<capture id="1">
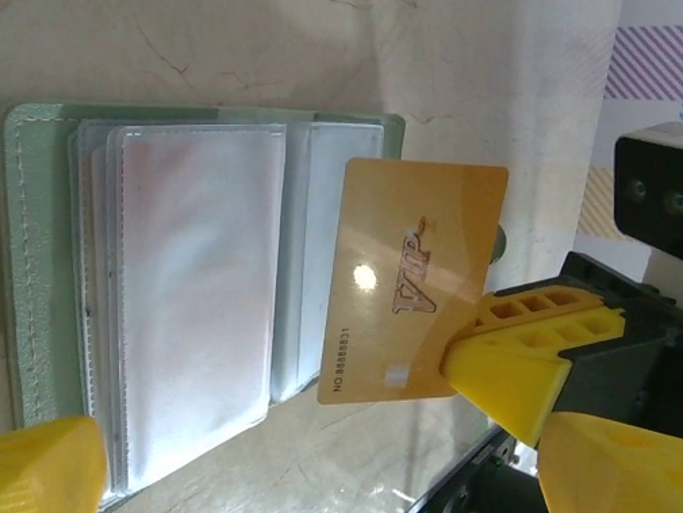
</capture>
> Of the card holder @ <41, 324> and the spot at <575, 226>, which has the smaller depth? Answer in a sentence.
Checking the card holder @ <41, 324> against the spot at <575, 226>, the one with less depth is the card holder @ <41, 324>.
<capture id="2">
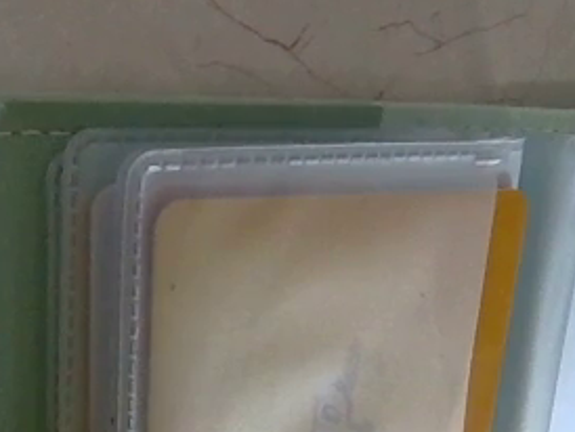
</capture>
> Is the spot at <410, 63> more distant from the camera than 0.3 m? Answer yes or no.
No
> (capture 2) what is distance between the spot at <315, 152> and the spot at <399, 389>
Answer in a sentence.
Measured in 3D, the distance from the spot at <315, 152> to the spot at <399, 389> is 0.033 m.
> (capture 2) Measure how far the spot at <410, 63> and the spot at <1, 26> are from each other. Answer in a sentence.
From the spot at <410, 63> to the spot at <1, 26> it is 0.055 m.
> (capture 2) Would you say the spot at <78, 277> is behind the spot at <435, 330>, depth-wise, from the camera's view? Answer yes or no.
No
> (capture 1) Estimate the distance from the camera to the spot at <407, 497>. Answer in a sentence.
The spot at <407, 497> appears at a camera distance of 0.346 m.
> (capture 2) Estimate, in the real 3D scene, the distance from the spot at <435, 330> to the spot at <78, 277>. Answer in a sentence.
The distance of the spot at <435, 330> from the spot at <78, 277> is about 0.047 m.
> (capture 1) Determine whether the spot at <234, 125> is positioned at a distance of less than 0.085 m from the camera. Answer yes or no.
No
